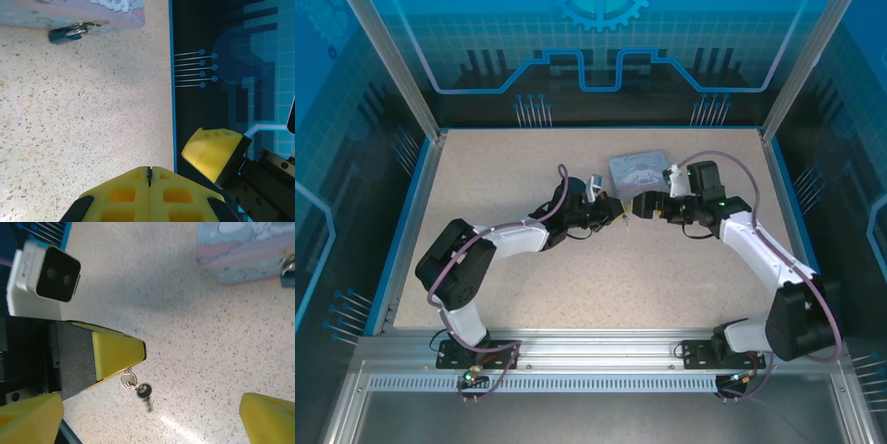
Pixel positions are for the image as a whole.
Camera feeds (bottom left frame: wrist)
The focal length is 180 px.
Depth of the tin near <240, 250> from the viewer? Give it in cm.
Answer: That's 17cm.
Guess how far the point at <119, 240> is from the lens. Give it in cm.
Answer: Around 43cm.
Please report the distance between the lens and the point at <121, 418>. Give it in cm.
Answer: Somewhere near 34cm.
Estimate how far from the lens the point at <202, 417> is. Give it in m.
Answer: 0.24m.
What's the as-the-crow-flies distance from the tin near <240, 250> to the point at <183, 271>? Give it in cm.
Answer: Close to 13cm.
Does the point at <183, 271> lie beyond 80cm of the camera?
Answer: No.
